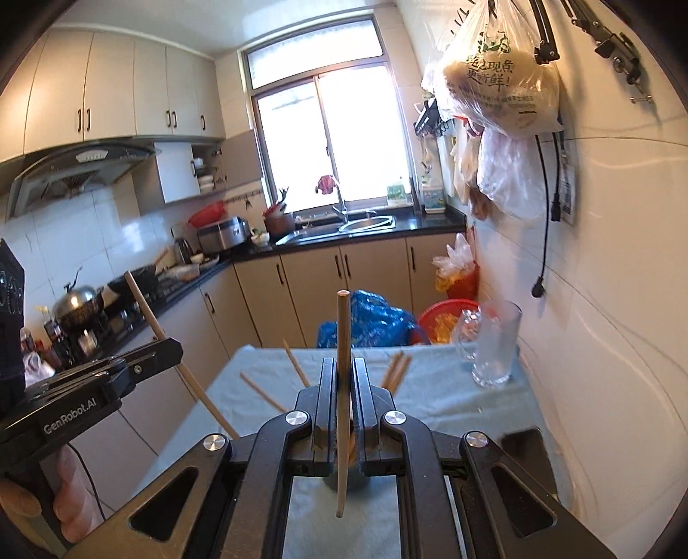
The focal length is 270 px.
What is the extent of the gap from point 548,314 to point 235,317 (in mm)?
1626

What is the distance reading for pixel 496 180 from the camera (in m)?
0.485

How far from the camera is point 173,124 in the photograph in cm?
116.2

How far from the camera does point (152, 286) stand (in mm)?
1186

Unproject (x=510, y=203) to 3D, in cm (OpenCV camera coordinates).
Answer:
(39.3, -21.3, 48.4)

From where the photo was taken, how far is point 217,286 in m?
1.456

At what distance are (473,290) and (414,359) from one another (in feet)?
2.602

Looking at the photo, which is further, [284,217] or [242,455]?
[284,217]

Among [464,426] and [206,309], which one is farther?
[206,309]

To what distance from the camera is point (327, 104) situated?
1627mm

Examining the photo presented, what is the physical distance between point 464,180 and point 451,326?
0.539 m

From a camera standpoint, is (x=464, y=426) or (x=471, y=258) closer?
(x=464, y=426)

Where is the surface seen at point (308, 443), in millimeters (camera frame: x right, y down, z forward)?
(-9, 45, 71)

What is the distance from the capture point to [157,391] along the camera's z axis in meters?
0.927

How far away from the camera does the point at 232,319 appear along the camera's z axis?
157.8 centimetres

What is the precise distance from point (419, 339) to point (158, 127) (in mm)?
1771

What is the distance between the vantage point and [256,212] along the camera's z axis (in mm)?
1985
